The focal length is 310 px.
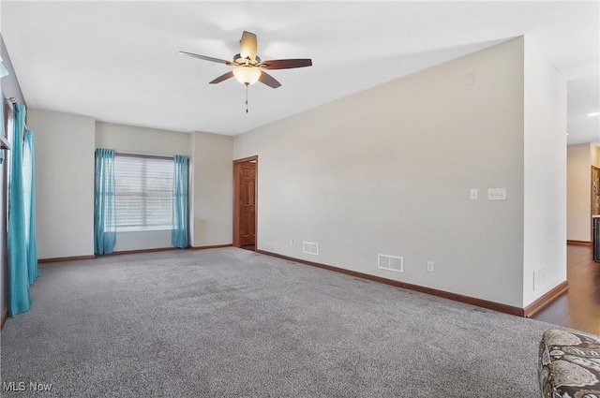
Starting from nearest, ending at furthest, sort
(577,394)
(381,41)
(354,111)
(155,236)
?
(577,394) → (381,41) → (354,111) → (155,236)

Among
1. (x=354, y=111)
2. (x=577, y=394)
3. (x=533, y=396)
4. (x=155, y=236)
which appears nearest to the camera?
(x=577, y=394)

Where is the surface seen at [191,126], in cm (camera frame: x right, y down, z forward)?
(-233, -155, 667)

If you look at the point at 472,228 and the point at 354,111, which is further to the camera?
the point at 354,111

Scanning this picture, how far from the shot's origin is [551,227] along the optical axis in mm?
3578

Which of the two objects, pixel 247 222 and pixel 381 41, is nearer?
pixel 381 41

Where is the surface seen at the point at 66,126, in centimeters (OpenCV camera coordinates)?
(-423, -130, 561)

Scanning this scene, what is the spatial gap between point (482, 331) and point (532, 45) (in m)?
2.79

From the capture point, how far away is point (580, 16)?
2619 mm

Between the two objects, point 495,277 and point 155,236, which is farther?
point 155,236

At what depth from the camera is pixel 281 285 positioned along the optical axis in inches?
161

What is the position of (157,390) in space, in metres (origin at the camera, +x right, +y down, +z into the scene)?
(-0.84, 1.12, 1.82)

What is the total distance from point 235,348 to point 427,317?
1.79 metres

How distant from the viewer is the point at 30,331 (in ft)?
8.59

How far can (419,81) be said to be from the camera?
379cm

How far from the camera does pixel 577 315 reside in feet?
9.98

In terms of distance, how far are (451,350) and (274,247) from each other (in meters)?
4.26

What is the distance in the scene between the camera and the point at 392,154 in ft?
13.5

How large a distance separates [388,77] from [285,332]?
129 inches

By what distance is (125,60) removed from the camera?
3469 millimetres

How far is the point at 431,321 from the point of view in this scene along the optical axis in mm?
2830

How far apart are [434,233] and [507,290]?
0.90 metres

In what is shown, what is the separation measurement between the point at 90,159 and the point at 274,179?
11.4 feet
